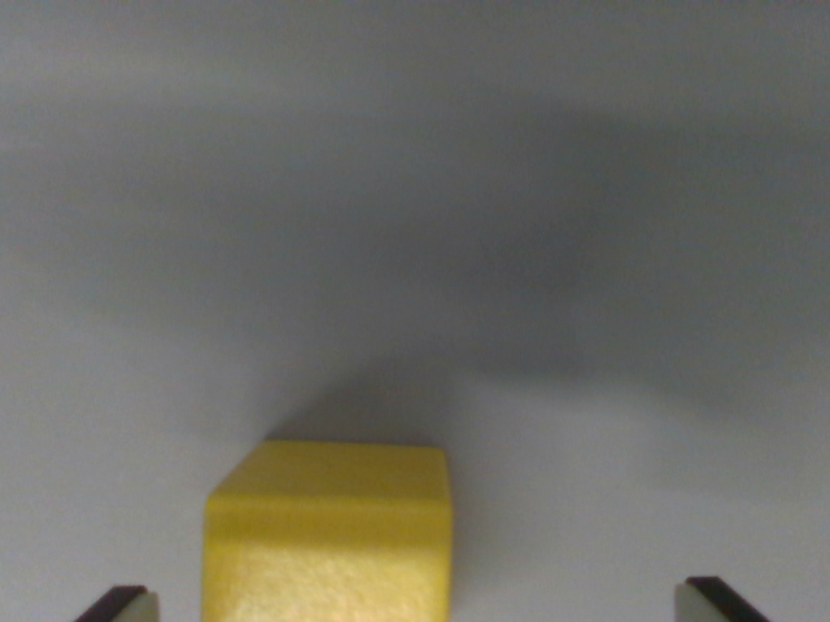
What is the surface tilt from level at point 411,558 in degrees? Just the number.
7

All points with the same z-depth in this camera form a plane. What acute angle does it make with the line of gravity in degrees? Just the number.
86

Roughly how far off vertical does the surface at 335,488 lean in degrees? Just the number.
0

